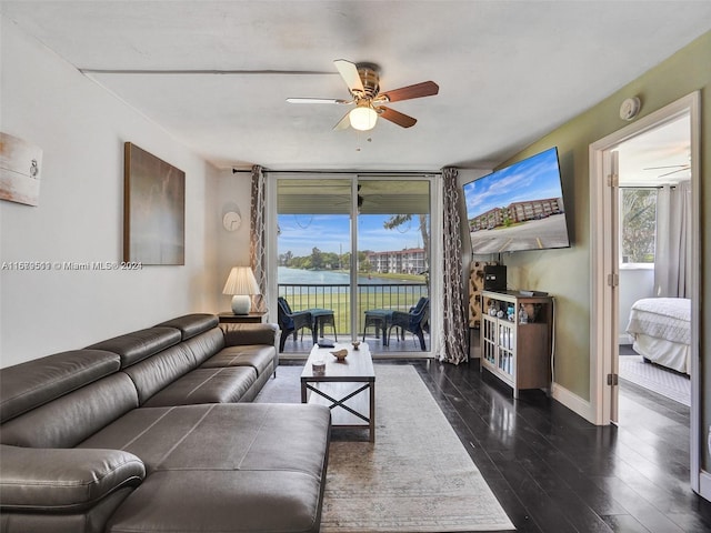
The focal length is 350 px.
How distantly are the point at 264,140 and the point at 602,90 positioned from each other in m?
2.89

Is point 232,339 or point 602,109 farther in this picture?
point 232,339

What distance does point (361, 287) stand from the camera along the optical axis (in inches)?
193

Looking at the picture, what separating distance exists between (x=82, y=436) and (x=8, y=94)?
173 cm

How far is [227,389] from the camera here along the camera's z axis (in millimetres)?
2389

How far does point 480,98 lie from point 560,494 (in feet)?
8.61

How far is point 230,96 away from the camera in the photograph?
2.62 m

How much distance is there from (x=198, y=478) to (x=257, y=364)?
5.40ft

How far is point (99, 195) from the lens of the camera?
2.45 m

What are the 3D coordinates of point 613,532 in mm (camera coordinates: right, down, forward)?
(1213, 1249, 1661)

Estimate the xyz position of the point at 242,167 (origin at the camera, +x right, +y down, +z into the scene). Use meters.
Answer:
(-1.47, -1.30, 4.62)

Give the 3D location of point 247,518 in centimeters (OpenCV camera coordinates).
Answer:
(-36, 84, 118)

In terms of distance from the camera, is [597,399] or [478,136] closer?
[597,399]

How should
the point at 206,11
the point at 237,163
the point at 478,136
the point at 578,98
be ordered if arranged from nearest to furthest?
the point at 206,11
the point at 578,98
the point at 478,136
the point at 237,163

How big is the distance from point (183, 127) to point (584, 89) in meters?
3.28

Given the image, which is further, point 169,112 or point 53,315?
point 169,112

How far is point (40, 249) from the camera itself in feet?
6.41

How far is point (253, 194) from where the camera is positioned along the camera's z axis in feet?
15.1

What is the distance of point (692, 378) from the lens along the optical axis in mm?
2002

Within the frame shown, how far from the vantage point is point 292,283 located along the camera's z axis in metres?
4.96

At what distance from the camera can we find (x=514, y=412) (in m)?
3.04

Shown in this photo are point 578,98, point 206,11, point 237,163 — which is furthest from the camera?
point 237,163

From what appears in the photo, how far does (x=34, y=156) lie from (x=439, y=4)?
7.27 feet
